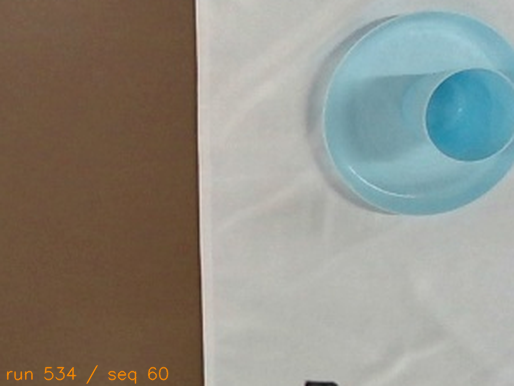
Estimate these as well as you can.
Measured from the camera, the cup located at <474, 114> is 590 millimetres away.
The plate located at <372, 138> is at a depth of 626 millimetres.
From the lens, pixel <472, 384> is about 704 millimetres away.
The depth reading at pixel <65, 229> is 620 millimetres.
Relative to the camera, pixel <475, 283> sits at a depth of 678 millimetres.
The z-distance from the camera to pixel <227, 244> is 642 millimetres.
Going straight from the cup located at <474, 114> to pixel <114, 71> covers 316 millimetres.
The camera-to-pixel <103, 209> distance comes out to 620 millimetres.
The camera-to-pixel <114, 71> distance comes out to 590 millimetres.
